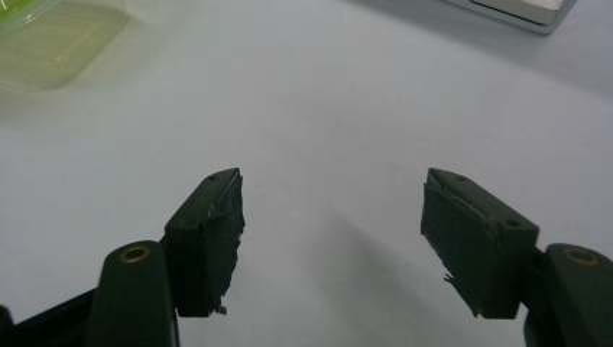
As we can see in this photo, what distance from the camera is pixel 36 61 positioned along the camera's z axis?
201 millimetres

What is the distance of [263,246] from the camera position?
139 millimetres

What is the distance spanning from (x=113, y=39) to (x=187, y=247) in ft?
0.69

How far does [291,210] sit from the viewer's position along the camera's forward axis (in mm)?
148

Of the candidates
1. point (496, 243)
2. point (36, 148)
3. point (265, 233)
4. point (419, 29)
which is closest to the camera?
point (496, 243)

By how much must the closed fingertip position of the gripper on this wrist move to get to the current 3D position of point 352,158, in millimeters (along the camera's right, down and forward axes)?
(15, -14, 50)

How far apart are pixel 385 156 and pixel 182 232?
4.70 inches

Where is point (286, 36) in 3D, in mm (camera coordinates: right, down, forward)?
(-13, -93, 214)

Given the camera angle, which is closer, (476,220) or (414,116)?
(476,220)

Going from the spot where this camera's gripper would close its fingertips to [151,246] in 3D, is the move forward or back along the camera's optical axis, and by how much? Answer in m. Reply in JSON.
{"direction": "back", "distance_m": 0.047}

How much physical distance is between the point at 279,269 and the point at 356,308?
3.5 cm

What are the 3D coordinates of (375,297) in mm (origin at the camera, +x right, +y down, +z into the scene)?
(28, 51, 128)

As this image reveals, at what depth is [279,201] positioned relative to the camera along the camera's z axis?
0.15m

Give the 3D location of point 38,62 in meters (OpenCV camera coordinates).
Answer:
(-0.172, -0.071, 0.201)

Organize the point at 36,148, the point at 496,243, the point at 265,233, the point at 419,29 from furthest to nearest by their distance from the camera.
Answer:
the point at 419,29 > the point at 36,148 > the point at 265,233 > the point at 496,243

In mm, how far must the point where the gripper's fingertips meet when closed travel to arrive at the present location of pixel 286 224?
40

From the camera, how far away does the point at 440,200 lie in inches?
3.44

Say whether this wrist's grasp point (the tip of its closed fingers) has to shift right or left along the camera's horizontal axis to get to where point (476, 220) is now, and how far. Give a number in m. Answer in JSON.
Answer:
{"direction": "right", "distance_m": 0.030}

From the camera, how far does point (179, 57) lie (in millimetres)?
203

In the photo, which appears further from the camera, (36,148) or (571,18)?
(571,18)

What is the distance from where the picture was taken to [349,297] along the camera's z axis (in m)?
0.13

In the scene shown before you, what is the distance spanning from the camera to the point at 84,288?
5.14 inches

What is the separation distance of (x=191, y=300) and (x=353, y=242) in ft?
0.28

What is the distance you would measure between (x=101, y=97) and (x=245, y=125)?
0.09 m

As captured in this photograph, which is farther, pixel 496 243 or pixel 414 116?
pixel 414 116

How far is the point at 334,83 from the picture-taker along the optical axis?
0.19m

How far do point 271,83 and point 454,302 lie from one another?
14.9cm
